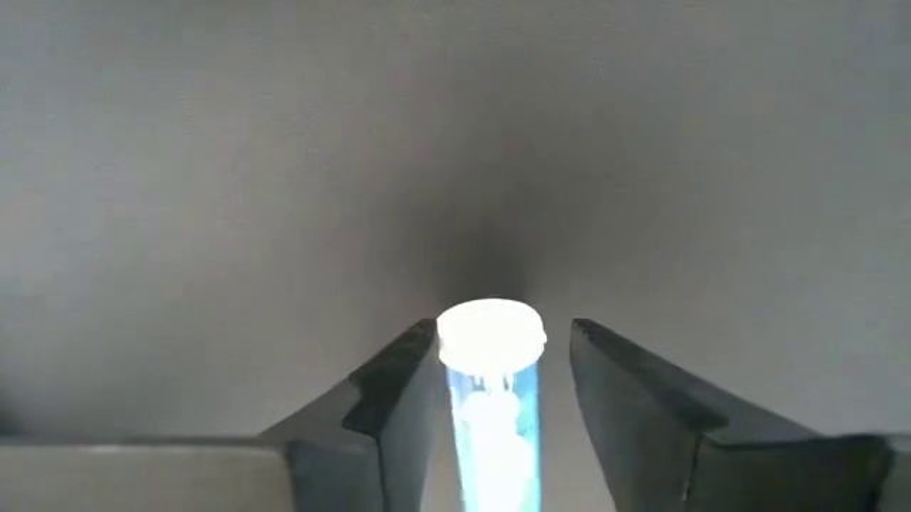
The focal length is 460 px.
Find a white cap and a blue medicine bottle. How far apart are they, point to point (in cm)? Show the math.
White cap: pixel (493, 330), depth ≈ 10.0 cm
Blue medicine bottle: pixel (494, 425), depth ≈ 9.9 cm
Offset across the image ≈ 2.0 cm
Depth offset = 10.0 - 9.9 = 0.1 cm
Total distance = sqrt(offset across the image^2 + depth offset^2) = sqrt(2.0^2 + 0.1^2) = 2.0 cm
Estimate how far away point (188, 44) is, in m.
0.11
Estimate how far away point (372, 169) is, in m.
0.12
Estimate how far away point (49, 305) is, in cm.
13.6
